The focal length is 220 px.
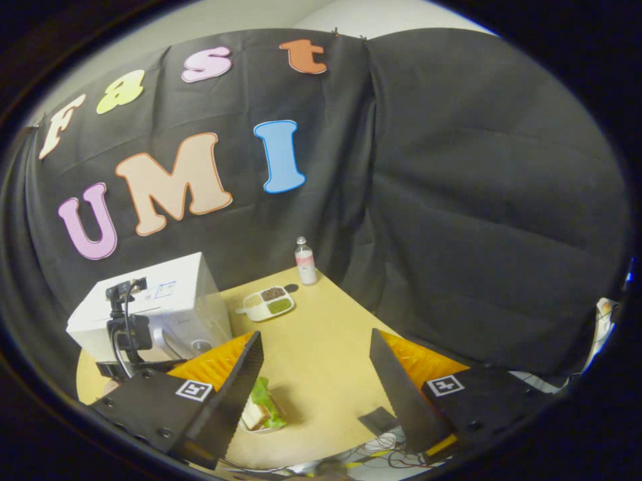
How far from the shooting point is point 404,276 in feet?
3.42

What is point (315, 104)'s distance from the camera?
2.337 ft

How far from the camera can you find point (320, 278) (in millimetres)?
835

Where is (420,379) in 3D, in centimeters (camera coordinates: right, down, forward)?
(4.8, 7.4, 7.3)

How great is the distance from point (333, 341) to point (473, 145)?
856 millimetres

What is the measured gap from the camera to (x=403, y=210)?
0.89 meters

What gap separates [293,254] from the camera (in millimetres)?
905

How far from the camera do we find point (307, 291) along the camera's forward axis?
2.480 feet

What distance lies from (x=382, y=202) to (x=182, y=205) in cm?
85.3

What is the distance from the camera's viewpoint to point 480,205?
59.7 cm

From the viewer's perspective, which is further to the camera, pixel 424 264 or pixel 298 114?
pixel 424 264

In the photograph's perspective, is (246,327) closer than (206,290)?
No

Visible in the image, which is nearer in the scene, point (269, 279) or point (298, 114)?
point (298, 114)

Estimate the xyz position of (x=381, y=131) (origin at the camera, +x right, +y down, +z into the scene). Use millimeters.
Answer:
(284, -571, 847)

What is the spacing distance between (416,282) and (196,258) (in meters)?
0.94

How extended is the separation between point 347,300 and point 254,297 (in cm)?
33.3

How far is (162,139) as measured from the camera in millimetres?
488
